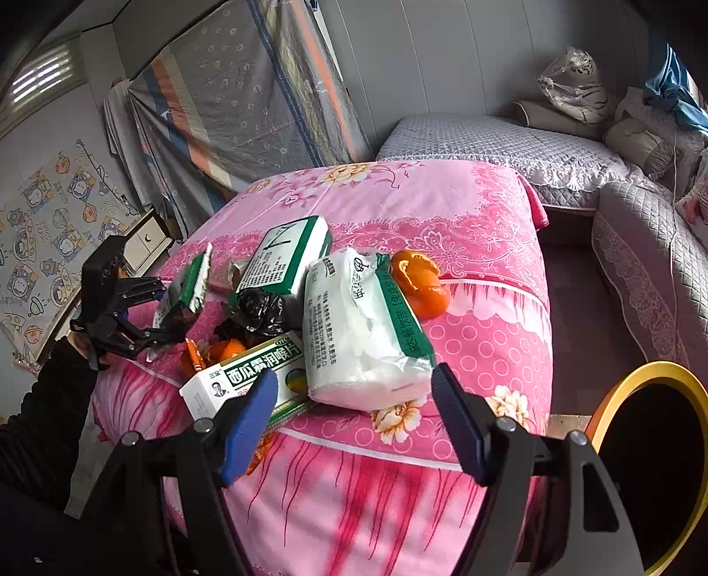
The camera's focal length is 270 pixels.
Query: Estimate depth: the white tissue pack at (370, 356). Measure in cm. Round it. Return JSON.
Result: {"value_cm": 17}
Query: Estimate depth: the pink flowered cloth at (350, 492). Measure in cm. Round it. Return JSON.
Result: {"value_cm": 16}
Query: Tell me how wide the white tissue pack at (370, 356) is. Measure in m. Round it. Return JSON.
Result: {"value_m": 0.09}
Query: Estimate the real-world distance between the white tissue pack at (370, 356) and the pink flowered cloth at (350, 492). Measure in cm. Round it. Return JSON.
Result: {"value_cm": 10}
